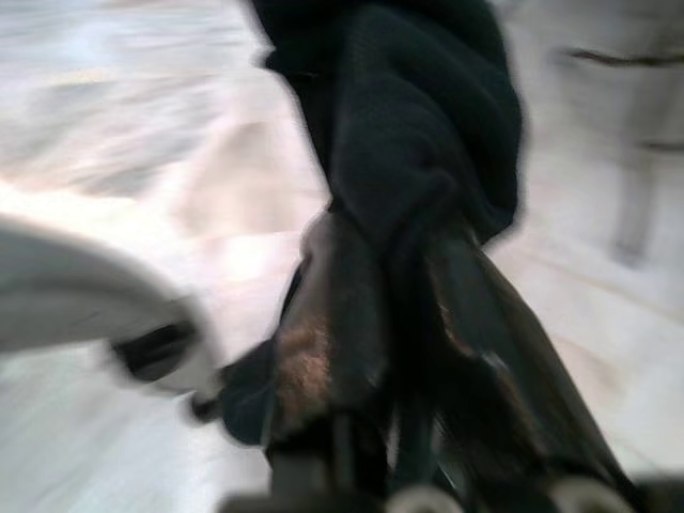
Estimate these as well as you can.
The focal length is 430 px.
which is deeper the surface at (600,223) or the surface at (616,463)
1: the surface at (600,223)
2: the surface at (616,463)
1
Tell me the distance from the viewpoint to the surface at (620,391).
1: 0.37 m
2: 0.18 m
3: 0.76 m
3
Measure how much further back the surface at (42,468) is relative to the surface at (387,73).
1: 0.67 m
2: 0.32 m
1
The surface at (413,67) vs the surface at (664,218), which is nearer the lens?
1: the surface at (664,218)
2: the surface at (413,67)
2
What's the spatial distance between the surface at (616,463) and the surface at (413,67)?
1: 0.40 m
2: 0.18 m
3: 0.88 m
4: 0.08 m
4
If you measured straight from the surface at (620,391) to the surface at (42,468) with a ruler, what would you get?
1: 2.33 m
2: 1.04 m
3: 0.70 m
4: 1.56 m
2
